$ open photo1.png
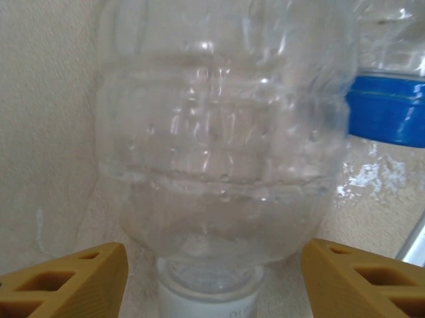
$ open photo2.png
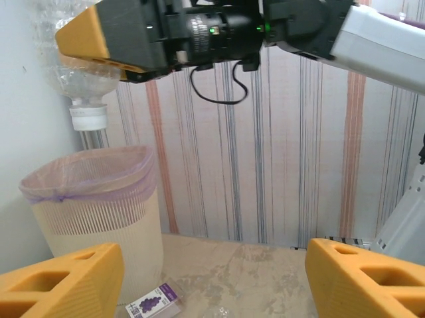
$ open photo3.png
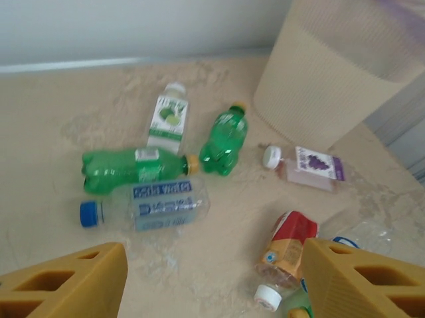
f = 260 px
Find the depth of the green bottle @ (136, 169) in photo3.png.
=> approximately 34.4 cm
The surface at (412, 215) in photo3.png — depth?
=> approximately 50.8 cm
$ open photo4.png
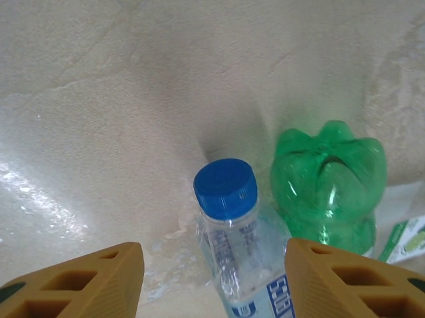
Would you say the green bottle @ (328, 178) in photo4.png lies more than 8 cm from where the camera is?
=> yes
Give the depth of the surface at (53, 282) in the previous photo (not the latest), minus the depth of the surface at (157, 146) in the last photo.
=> -7.2 cm
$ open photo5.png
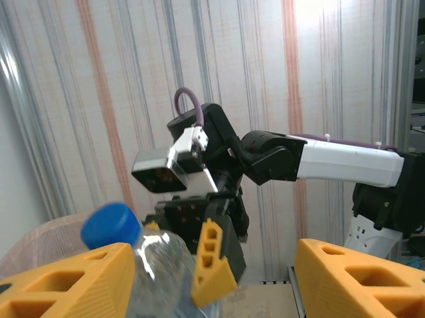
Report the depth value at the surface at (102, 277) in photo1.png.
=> approximately 7.6 cm
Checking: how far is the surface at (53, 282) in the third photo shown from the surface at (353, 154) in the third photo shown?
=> approximately 61.4 cm
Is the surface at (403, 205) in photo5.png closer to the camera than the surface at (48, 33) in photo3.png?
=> yes
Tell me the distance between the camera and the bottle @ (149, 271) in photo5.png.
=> approximately 15.7 cm
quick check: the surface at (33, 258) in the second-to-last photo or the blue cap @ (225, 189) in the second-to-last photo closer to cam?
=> the blue cap @ (225, 189) in the second-to-last photo
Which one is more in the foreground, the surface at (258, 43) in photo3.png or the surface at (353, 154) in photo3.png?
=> the surface at (353, 154) in photo3.png
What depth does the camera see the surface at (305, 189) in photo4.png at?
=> approximately 13.1 cm
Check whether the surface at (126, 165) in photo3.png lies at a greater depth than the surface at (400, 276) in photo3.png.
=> yes
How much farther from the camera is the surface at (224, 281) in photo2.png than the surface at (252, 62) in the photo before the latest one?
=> 46.3 cm
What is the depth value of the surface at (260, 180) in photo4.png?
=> approximately 18.2 cm
